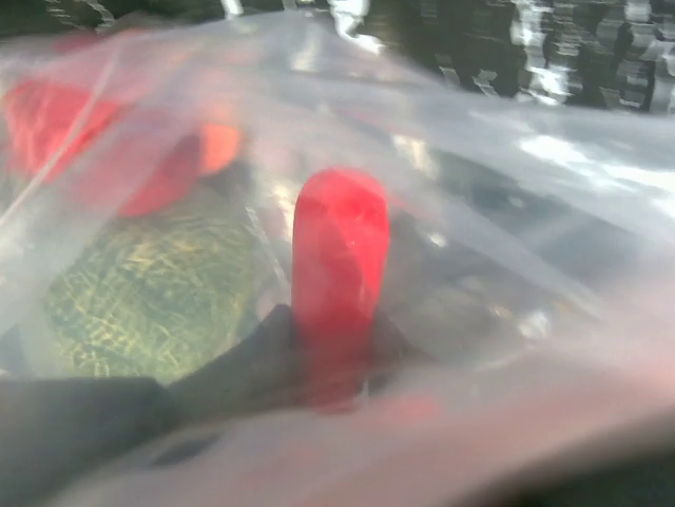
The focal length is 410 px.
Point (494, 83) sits 0.33 metres from the camera.
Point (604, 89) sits 0.37 metres from the camera.
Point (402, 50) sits 0.30 metres from the camera.
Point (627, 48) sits 0.36 metres from the camera.
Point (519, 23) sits 0.32 metres from the camera.
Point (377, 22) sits 0.28 metres from the camera.
